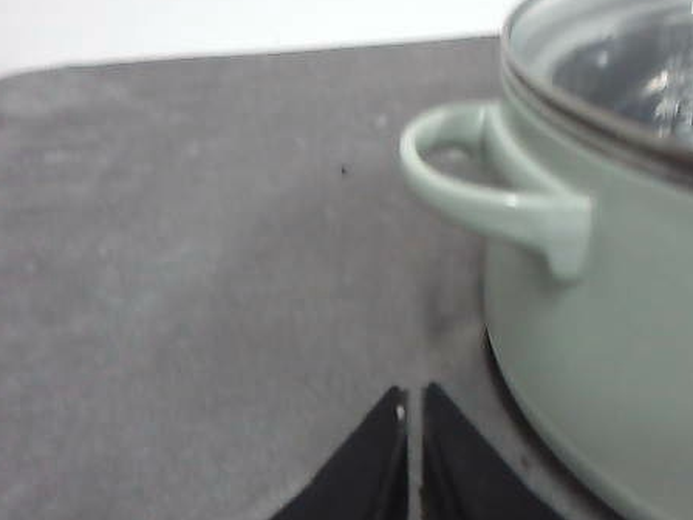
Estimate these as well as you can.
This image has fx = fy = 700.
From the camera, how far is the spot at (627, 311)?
About 17.5 cm.
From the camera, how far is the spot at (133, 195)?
About 48.6 cm.
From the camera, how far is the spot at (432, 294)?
About 35.7 cm.
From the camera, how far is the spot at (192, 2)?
About 69.7 cm.
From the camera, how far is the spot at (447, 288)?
About 35.9 cm.
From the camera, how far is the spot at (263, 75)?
About 67.5 cm.
